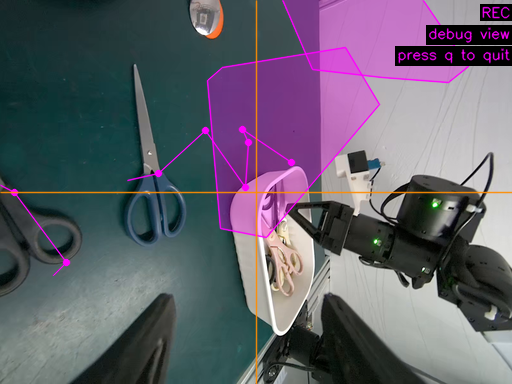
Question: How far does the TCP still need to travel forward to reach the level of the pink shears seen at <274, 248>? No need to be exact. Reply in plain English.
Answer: For the fingertips to be even with the pink shears seen at <274, 248>, the arm must advance 0.24 metres.

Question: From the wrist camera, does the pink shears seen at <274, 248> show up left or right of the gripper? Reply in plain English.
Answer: To reach the pink shears seen at <274, 248>, the hand has to go right.

